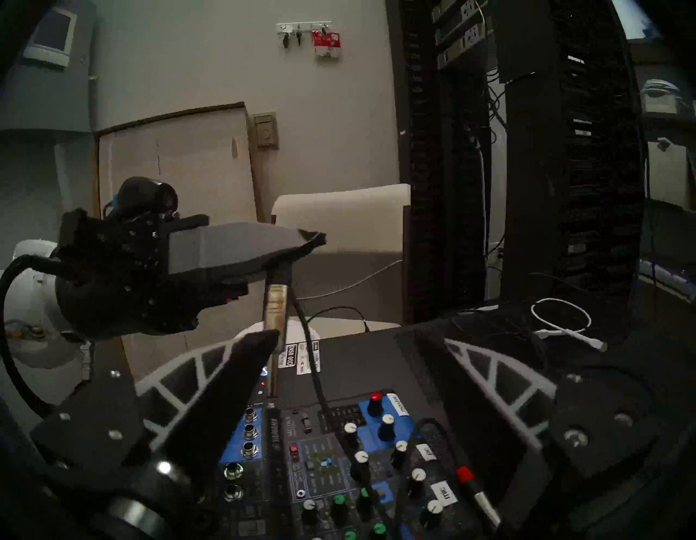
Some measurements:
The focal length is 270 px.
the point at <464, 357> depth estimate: 90 millimetres
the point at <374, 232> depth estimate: 815 millimetres
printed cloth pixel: can't see any printed cloth
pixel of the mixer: <339, 460>
